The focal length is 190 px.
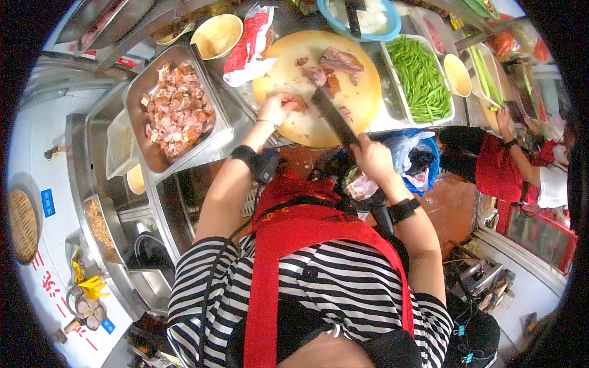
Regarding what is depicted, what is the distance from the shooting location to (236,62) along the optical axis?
0.419m

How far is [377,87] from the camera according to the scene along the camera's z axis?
1.469 feet

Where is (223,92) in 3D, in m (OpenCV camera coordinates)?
(-0.218, -0.284, 0.482)

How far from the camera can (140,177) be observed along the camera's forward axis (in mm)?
625

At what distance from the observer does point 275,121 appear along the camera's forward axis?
404 mm

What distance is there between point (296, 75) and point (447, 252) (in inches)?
86.33

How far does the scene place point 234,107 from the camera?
0.494m

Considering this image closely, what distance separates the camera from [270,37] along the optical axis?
0.404 meters

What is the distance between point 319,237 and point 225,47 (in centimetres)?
59.5

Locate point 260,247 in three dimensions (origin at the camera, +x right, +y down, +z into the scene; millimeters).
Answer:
(-42, 73, 215)

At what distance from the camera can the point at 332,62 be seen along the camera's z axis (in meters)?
0.421

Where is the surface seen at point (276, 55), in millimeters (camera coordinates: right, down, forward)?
(-54, -369, 433)

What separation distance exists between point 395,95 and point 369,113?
14.1cm

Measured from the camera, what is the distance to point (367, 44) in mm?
445

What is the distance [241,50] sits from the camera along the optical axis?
0.394 metres
